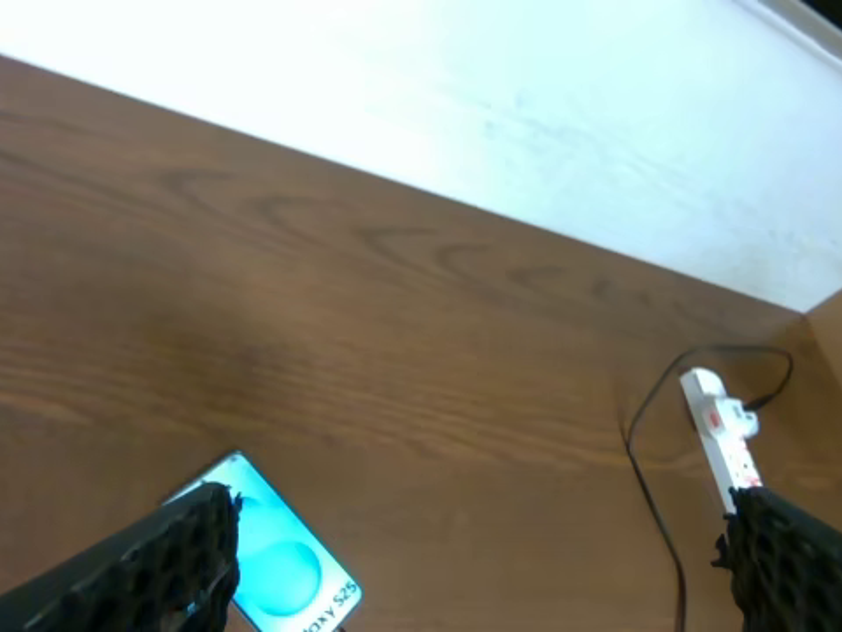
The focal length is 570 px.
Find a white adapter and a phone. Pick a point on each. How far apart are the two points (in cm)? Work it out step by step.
White adapter: at (725, 422), depth ≈ 68.9 cm
Phone: at (299, 594), depth ≈ 39.6 cm
Difference across the image ≈ 42.8 cm
Depth difference = 68.9 − 39.6 = 29.3 cm
Total distance = √(difference across the image² + depth difference²) = √(42.8² + 29.3²) = 51.9 cm
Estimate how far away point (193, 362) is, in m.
0.46
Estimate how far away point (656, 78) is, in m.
0.63
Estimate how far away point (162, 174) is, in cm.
53.5
